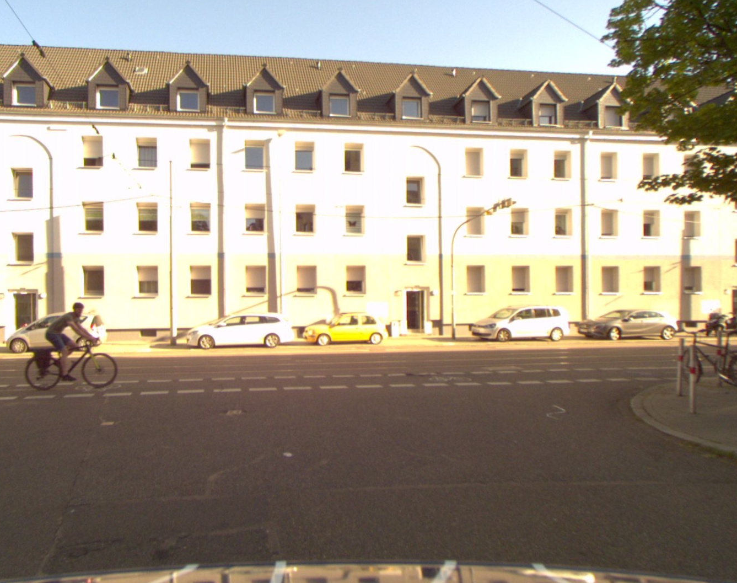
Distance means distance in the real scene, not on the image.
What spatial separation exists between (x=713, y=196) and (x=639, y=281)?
66.8 feet

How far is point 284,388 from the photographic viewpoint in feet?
33.6

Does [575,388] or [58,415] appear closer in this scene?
[58,415]

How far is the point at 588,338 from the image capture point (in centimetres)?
2655

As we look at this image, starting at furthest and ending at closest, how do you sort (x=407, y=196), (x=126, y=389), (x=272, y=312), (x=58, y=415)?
(x=407, y=196) > (x=272, y=312) > (x=126, y=389) > (x=58, y=415)

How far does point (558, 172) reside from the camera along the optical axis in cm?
3165

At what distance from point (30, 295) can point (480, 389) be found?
69.3 ft

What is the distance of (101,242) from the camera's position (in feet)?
72.2

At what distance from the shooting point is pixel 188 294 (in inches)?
910

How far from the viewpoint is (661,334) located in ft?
85.7

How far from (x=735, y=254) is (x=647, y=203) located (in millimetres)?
6112

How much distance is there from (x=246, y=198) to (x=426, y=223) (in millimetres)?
9340

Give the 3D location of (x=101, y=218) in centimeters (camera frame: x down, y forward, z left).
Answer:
(-357, 2247, 1292)

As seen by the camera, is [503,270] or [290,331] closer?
[290,331]

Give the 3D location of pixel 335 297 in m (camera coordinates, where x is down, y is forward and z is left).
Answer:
(0.31, 25.30, 1.83)

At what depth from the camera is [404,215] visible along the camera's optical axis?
1046 inches

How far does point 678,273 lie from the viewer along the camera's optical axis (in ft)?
102

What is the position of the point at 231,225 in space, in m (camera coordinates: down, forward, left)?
(-3.22, 23.85, 6.79)

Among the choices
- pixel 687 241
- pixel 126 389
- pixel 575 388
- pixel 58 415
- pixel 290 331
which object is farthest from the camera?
pixel 687 241

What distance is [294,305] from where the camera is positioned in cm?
2464

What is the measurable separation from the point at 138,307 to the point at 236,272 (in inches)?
196

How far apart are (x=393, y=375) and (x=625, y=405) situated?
16.0 feet

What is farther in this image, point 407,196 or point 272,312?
point 407,196
